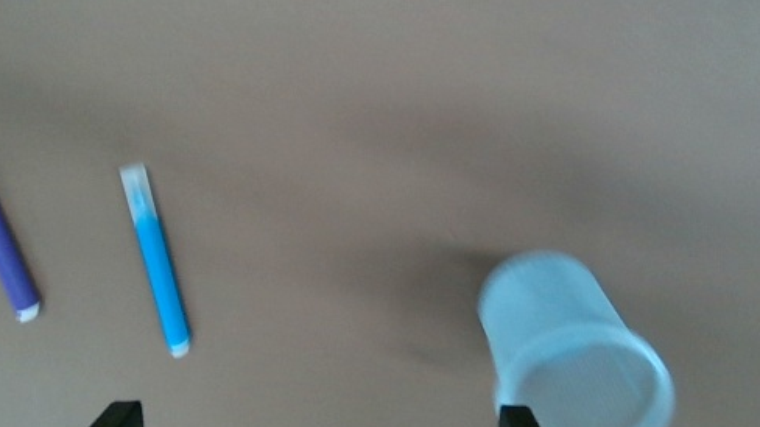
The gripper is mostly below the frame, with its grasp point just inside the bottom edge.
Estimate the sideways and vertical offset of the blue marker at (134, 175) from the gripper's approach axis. left by 0.135 m, then up by 0.050 m
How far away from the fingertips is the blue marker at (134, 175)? 0.267 m
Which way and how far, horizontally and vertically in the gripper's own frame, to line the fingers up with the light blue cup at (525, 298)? right by 0.106 m, then down by 0.021 m
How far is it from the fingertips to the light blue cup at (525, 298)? 0.219 m
